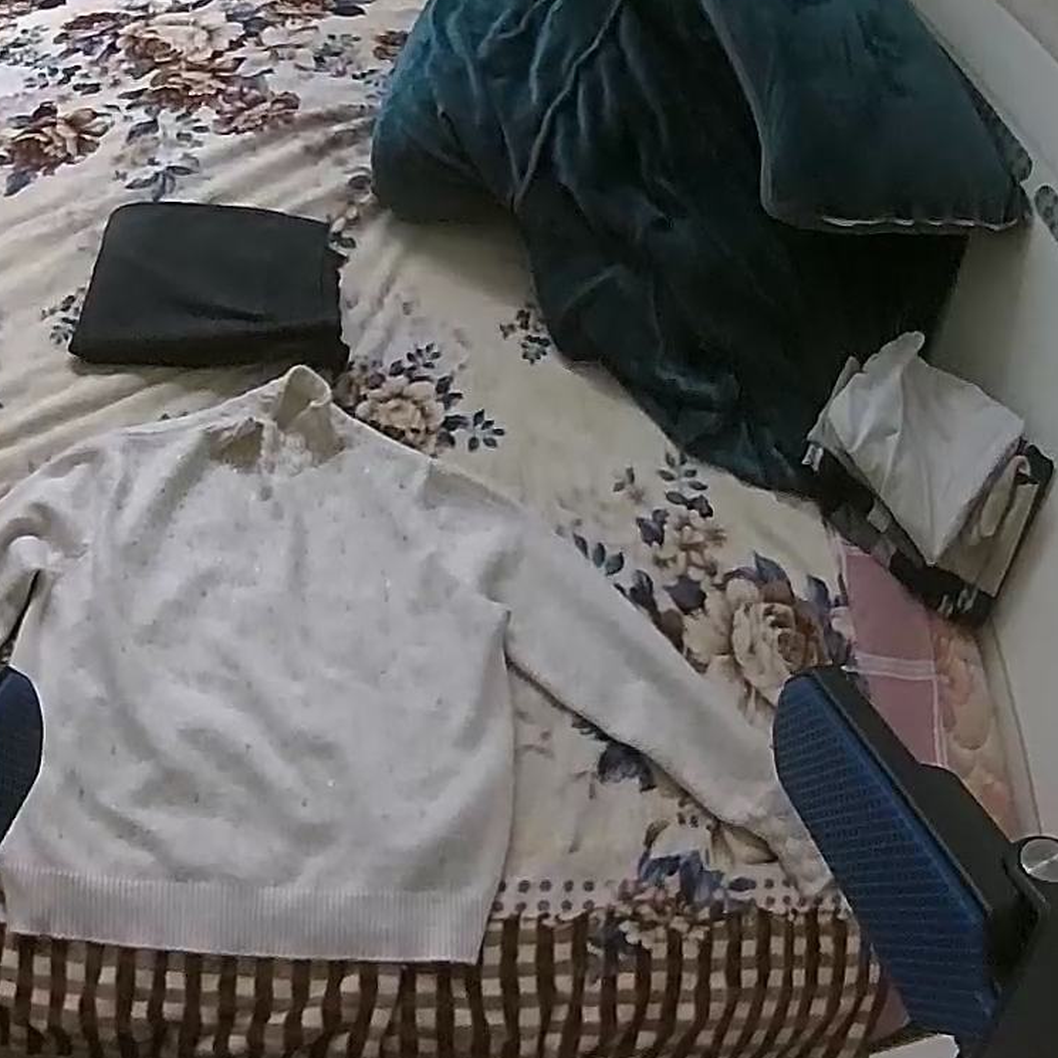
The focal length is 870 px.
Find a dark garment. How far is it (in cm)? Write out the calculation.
Position in the image: (189, 284)
Endpoints: (89, 281), (338, 291)
Apparent size = √((338 - 89)² + (291 - 281)²) = 249 px
Actual size ≈ 29.9 cm
Depth = focal length × actual size / apparent size = 870 × 29.9 / 249 = 104.5 cm
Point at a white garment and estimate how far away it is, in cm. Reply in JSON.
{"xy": [276, 611], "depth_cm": 79.4}
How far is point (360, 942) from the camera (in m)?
0.617
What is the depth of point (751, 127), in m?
1.000
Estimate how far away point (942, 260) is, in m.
1.038
